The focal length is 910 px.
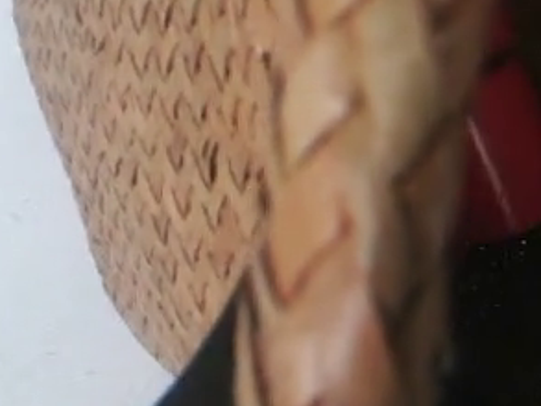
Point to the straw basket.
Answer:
[144,93]

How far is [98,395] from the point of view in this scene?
1.229 feet

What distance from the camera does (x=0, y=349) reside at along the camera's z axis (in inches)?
14.82

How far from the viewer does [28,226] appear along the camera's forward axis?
15.29 inches

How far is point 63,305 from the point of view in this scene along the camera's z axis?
38.2 centimetres
